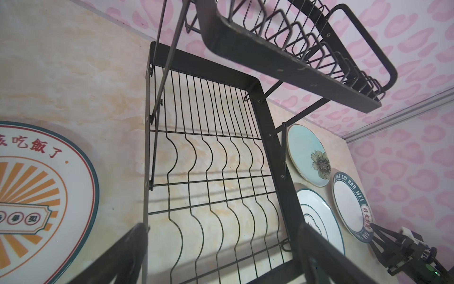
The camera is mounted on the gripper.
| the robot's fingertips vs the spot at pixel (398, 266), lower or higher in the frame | higher |
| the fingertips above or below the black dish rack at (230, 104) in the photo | below |
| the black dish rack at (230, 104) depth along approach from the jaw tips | 36.9 cm |
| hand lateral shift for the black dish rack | 2.5 cm to the right |
